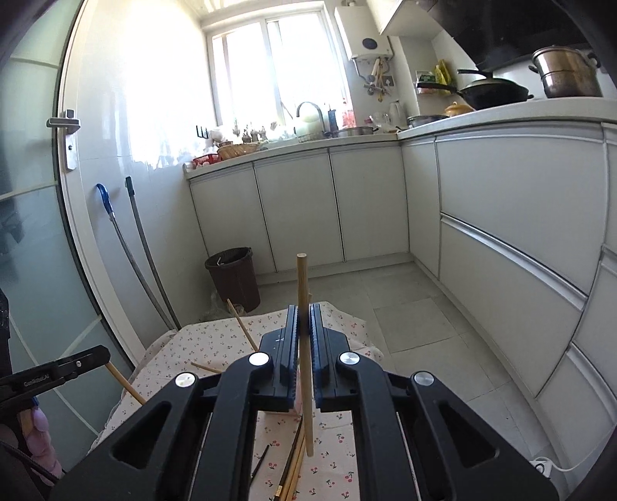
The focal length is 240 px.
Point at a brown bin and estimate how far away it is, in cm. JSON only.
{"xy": [232, 272], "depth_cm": 108.2}
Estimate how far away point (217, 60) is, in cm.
142.8
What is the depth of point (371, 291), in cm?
117.4
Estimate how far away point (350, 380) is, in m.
0.071
